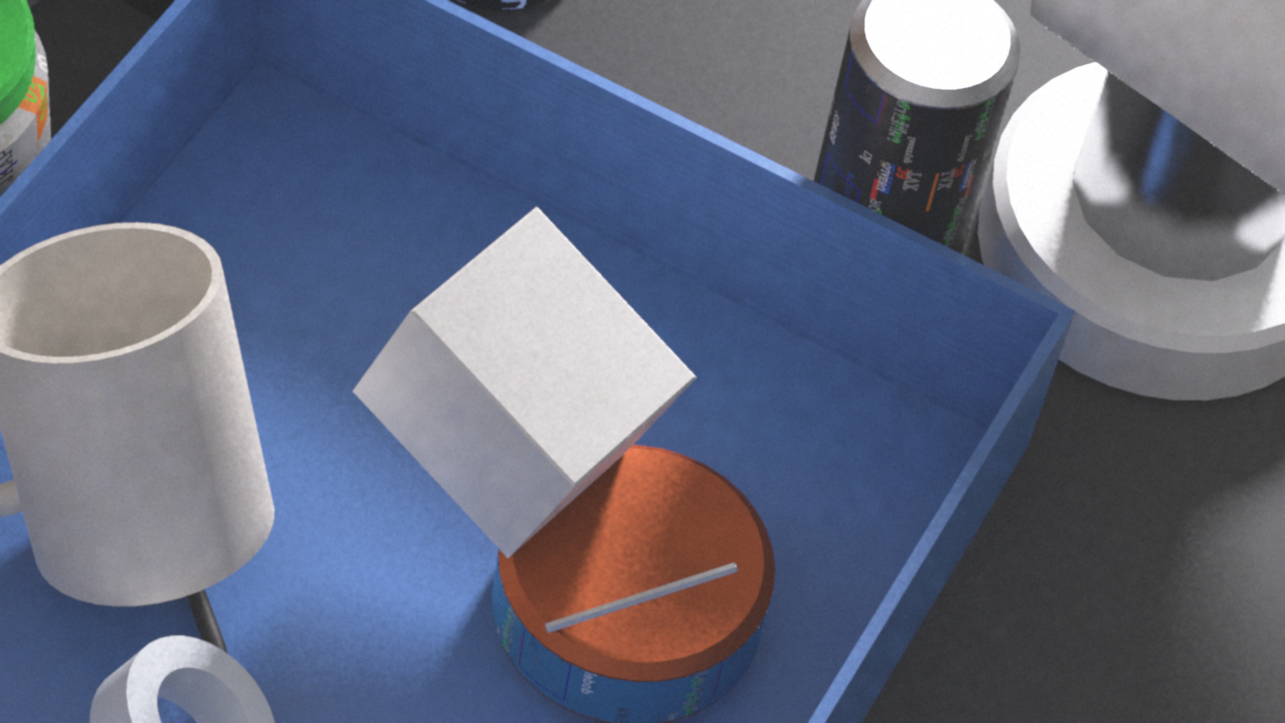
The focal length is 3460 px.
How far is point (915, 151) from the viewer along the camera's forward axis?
3.492 feet

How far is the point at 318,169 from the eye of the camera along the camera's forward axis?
116.9 centimetres

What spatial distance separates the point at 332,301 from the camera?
1.137 m

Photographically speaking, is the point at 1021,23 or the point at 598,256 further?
the point at 1021,23

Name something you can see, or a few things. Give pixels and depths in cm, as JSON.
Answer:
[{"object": "box", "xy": [521, 381], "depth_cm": 99.6}, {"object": "can", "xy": [920, 111], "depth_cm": 104.9}]

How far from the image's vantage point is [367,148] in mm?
1177

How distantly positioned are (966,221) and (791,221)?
0.184 ft

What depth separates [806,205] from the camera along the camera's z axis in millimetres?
1099

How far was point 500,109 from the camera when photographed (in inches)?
45.03

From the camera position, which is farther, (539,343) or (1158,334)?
(1158,334)

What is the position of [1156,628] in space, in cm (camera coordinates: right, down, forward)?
(16.4, 8.5, 110.1)

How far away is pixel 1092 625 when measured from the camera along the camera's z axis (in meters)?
1.099

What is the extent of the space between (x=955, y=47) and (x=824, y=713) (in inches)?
8.43

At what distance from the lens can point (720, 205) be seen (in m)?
1.121

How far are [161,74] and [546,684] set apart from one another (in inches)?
9.42

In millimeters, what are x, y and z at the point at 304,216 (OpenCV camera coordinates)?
(-113, -48, 1156)

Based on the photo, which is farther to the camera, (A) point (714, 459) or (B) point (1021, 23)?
(B) point (1021, 23)

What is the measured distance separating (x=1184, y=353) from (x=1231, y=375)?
0.023 m
